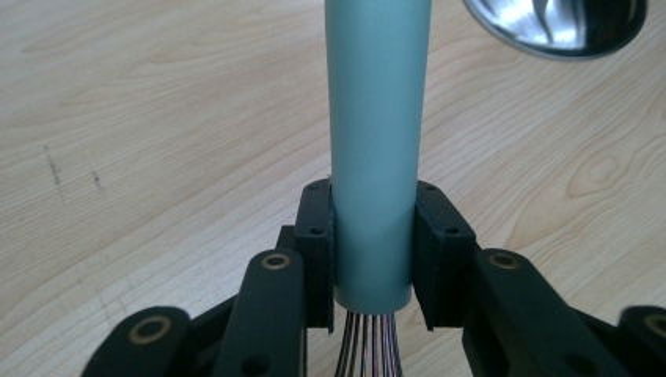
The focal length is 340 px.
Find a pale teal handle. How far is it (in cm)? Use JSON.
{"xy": [377, 29], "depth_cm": 6.8}
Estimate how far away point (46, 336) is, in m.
0.177
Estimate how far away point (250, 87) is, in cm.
22.9
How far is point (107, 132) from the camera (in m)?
0.216
